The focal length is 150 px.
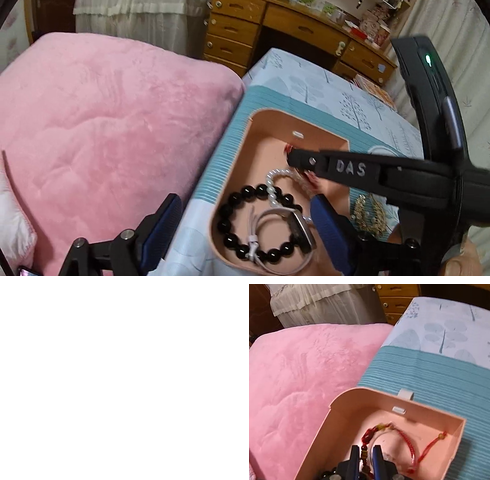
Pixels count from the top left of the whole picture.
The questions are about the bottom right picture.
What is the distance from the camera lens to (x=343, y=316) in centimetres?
127.8

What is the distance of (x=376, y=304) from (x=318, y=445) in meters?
1.260

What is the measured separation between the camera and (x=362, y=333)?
53.1 cm

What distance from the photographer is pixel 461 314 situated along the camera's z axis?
0.256 m

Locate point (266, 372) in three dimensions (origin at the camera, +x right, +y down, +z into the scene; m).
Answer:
(-0.563, -0.080, 0.674)

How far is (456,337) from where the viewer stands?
22.0cm

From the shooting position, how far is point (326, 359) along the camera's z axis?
506mm

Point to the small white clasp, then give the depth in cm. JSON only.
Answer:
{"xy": [399, 410], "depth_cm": 15.0}

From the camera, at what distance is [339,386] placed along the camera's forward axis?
1.373 ft

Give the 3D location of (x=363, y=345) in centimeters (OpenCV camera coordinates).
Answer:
(-2.0, -12.3, 48.3)

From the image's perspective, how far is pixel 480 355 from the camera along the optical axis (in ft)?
0.610

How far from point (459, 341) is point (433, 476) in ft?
0.699

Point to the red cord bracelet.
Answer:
(403,440)

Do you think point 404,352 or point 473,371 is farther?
point 404,352

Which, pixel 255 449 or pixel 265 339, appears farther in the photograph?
pixel 265 339

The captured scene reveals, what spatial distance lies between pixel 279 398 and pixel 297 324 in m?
1.548

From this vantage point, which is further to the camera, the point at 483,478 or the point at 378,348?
the point at 378,348

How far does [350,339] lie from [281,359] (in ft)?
1.354

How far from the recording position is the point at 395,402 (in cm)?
14.4
